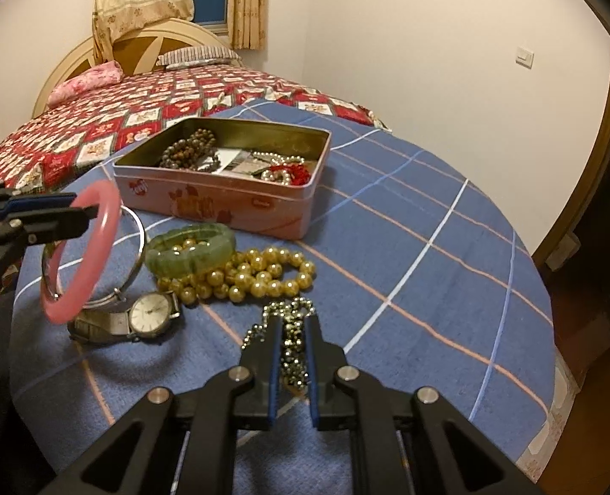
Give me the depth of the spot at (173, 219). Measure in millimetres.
215

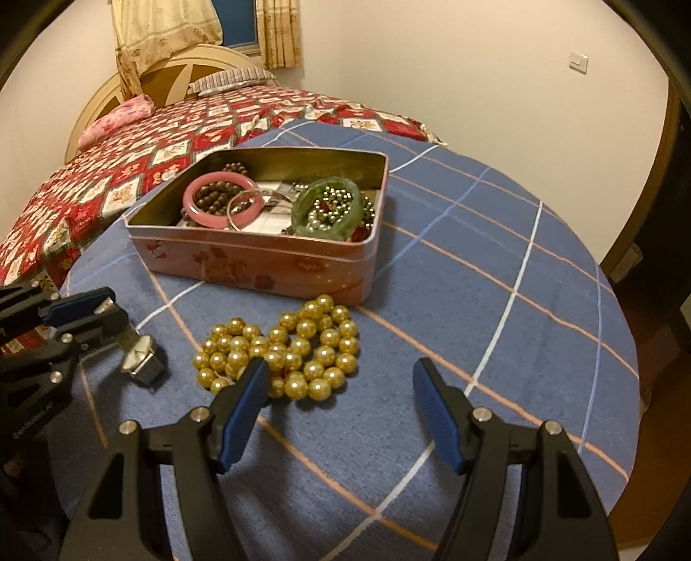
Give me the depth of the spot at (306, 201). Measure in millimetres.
217

